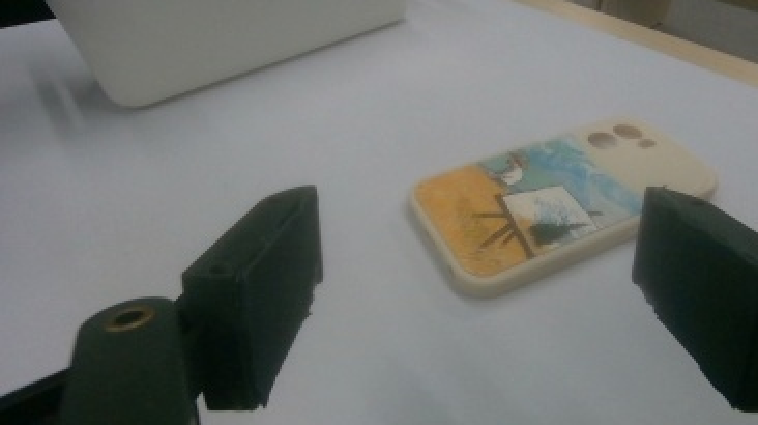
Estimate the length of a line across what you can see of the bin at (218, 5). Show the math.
Actual size ≈ 25.4 cm
Edges: (61, 20), (398, 20)
Apparent size = 398 - 61 = 337 px
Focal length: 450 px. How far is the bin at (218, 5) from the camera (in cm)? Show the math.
Distance from the camera = focal length · actual size / apparent size = 450 · 25.4 / 337 = 33.9 cm
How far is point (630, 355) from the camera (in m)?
0.19
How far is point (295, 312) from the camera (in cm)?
8.1
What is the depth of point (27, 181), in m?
0.27
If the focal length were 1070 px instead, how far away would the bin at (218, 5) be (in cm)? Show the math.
Distance from the camera = focal length · actual size / apparent size = 1070 · 25.4 / 337 = 80.6 cm
